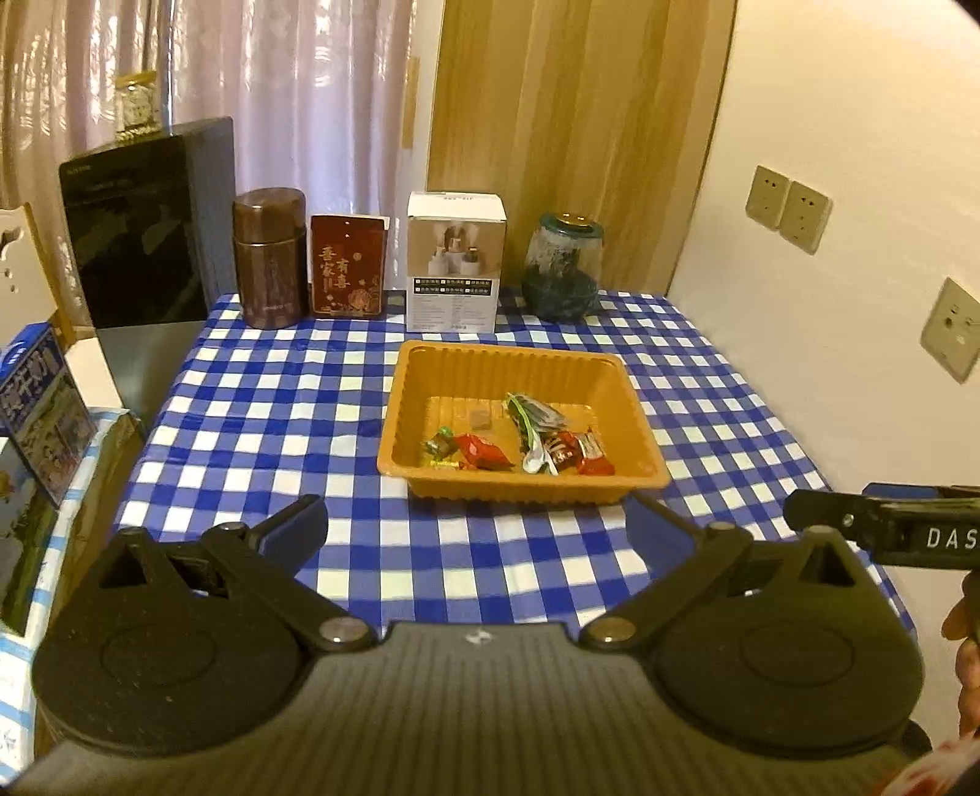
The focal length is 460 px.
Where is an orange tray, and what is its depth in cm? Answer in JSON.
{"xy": [440, 382], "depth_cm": 55.9}
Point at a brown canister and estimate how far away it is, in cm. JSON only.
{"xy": [270, 217], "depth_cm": 54.8}
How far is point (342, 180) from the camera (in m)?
1.382
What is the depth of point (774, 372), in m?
0.610
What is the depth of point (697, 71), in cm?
59.2
